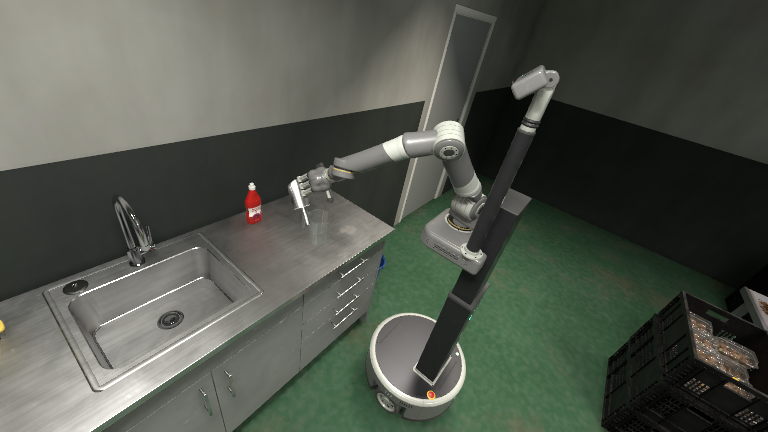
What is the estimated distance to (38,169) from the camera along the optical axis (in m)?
0.93

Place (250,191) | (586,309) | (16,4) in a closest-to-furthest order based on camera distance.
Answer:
(16,4) < (250,191) < (586,309)

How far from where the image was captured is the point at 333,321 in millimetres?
1788

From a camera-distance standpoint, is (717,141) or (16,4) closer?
(16,4)

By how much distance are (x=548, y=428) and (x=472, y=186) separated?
1.76m

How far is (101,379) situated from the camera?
879 mm

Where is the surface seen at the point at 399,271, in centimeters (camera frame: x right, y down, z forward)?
(14.2, 50.7, 278.0)

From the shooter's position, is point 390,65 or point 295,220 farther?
point 390,65

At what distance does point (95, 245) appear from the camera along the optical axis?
1149 millimetres

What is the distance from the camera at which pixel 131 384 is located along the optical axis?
34.83 inches

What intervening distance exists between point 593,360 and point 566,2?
3.88 metres

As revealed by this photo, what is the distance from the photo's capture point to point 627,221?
4.00 m

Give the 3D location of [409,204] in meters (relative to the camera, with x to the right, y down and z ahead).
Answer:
(0.289, -0.131, 3.454)

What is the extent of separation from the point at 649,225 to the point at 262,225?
4617 millimetres

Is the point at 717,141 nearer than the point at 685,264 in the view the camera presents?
Yes

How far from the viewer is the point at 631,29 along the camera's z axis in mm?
3347

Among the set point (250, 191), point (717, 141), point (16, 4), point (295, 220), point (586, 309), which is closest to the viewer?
point (16, 4)

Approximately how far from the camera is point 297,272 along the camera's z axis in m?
1.35

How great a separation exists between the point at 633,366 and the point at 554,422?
2.135 feet

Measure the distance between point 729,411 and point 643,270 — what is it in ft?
8.01

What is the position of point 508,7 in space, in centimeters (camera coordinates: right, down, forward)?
(123.1, -206.2, 300.9)

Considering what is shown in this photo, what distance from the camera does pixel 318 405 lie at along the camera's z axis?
175.7cm

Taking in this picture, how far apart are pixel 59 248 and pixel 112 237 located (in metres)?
0.14
